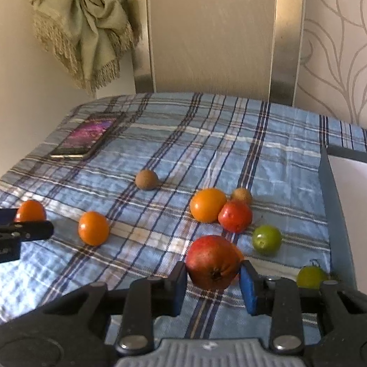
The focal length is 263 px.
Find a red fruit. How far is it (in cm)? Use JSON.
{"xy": [213, 262], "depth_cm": 13.5}
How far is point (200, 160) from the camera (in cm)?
34.6
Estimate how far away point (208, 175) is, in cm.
32.1
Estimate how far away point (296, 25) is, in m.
0.399
